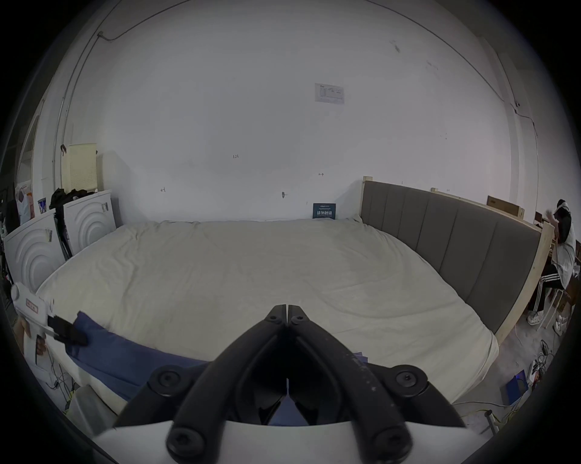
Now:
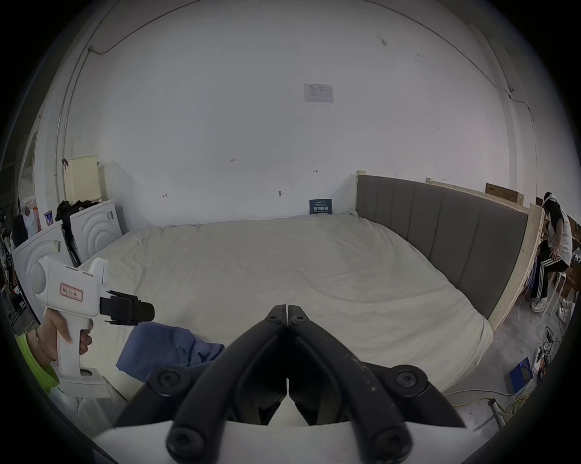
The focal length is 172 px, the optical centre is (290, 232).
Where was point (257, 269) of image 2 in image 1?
[260, 276]
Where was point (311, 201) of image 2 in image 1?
[315, 205]
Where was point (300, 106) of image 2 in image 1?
[309, 106]
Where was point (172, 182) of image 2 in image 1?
[172, 176]
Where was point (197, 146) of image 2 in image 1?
[200, 140]
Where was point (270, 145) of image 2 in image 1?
[276, 144]
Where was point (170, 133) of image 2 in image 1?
[173, 125]
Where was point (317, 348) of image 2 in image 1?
on the gripper
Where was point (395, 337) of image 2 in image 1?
[410, 355]
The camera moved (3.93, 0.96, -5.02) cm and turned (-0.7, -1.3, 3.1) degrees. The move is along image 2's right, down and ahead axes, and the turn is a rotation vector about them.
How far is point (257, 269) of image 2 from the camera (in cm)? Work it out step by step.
In image 1: (260, 276)
Lens distortion: small
With the camera's turn undone = (260, 276) rotated by (0.7, 1.3, -3.1) degrees = (266, 275)
Parallax in x = 266 - 257 = 9 px, too small to triangulate
Depth: about 61.1 cm
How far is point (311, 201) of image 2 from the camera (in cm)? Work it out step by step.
In image 1: (315, 205)
Lens distortion: small
With the camera's turn undone = (315, 205) rotated by (0.7, 1.3, -3.1) degrees = (317, 201)
Parallax in x = 317 - 311 = 6 px, too small to triangulate
Depth: about 131.2 cm
